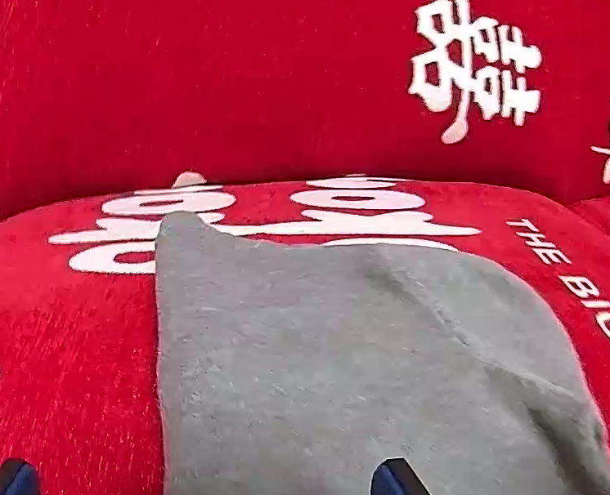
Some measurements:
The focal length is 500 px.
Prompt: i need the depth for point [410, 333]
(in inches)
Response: 9.5 inches or so.

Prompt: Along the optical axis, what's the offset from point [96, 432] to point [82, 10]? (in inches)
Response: By about 9.4 inches.

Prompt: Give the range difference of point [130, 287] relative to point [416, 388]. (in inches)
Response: Depth difference is 5.3 inches.

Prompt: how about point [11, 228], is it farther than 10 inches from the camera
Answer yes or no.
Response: yes

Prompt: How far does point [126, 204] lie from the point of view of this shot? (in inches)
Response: Point [126, 204] sits about 20.2 inches away.

